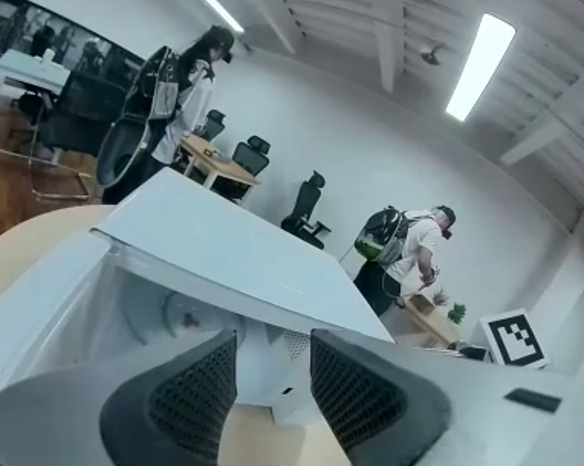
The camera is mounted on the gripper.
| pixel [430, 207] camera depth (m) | 2.5 |
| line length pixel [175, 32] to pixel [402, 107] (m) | 3.6 |
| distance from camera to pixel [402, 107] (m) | 2.6 |
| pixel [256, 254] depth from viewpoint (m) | 0.3 |
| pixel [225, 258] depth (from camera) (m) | 0.3 |
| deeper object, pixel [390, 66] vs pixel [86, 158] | pixel [390, 66] |
